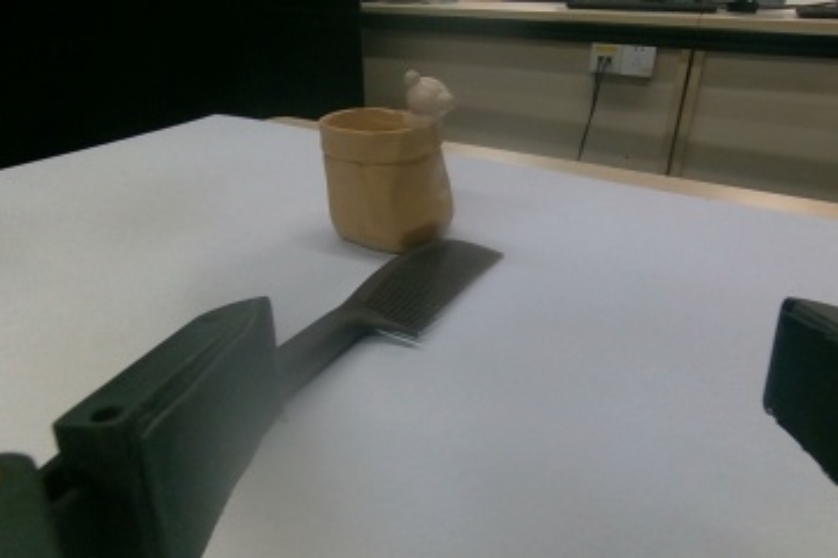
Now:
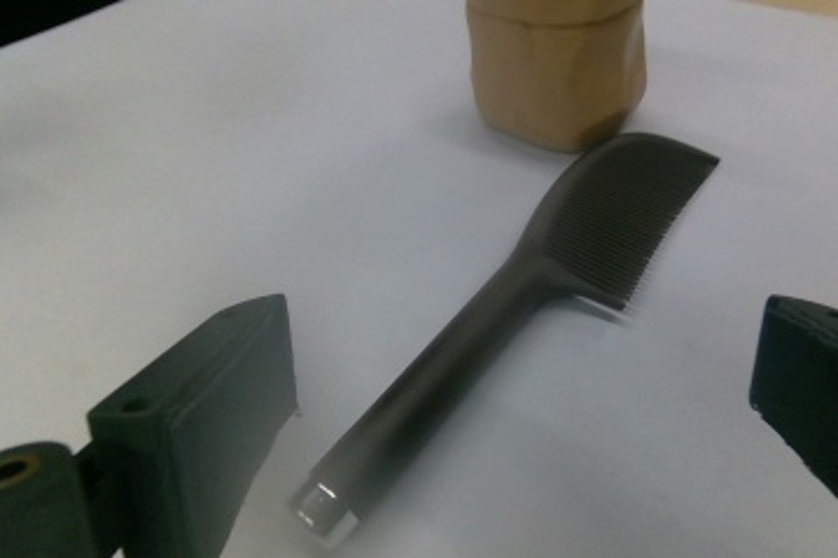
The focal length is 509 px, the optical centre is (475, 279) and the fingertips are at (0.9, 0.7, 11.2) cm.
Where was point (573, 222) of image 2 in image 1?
[389, 288]
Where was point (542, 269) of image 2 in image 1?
[362, 315]
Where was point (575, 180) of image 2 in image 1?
[396, 266]
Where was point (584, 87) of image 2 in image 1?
[402, 204]
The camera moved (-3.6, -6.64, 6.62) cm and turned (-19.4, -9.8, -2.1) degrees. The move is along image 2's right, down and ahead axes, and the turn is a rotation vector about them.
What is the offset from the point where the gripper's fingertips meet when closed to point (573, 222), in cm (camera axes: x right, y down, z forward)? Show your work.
Match in image 1: (389, 288)
Lens distortion: small
Corrected for the turn = (389, 288) rotated by (19.4, 9.8, 2.1) degrees = (478, 109)
Shift in y = 109 − 222 = -113 px
Pixels from centre = 109 − 279 = -170 px
Depth = (focal length × move down − pixels from centre × move ahead) ÷ shift = (509 × (-6.64) − (-170) × 6.62) ÷ (-113) = (-3379.76 − (-1125.4)) ÷ (-113) = -2254.36 ÷ (-113) = 20.0 cm
Right of the camera = (x − centre x) × depth ÷ focal length = (573 − 475) × 20.0 ÷ 509 = 3.9 cm
Down from the camera = (y − centre y) × depth ÷ focal length = (222 − 279) × 20.0 ÷ 509 = -2.2 cm
Offset = (right, down, depth) − fingertips = (3.9, -2.2, 20.0) − (0.9, 0.7, 11.2) = (3.0, -2.9, 8.8) cm
Between the fingers? no
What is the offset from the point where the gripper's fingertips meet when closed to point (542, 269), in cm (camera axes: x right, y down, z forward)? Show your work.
Match in image 1: (362, 315)
Lens distortion: small
Corrected for the turn = (362, 315) rotated by (19.4, 9.8, 2.1) degrees = (451, 137)
Shift in y = 137 − 269 = -132 px
Pixels from centre = 137 − 279 = -142 px
Depth = (focal length × move down − pixels from centre × move ahead) ÷ shift = (509 × (-6.64) − (-142) × 6.62) ÷ (-132) = (-3379.76 − (-940.04)) ÷ (-132) = -2439.72 ÷ (-132) = 18.5 cm
Right of the camera = (x − centre x) × depth ÷ focal length = (542 − 475) × 18.5 ÷ 509 = 2.4 cm
Down from the camera = (y − centre y) × depth ÷ focal length = (269 − 279) × 18.5 ÷ 509 = -0.4 cm
Offset = (right, down, depth) − fingertips = (2.4, -0.4, 18.5) − (0.9, 0.7, 11.2) = (1.5, -1.1, 7.3) cm
Between the fingers? no
